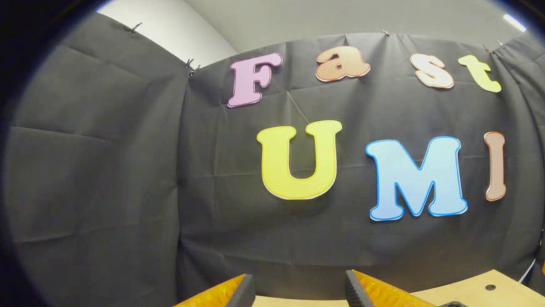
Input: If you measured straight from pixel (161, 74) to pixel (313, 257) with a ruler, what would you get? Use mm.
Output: 1556 millimetres
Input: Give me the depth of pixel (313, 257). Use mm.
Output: 682 millimetres
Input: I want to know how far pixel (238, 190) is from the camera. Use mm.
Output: 918 millimetres
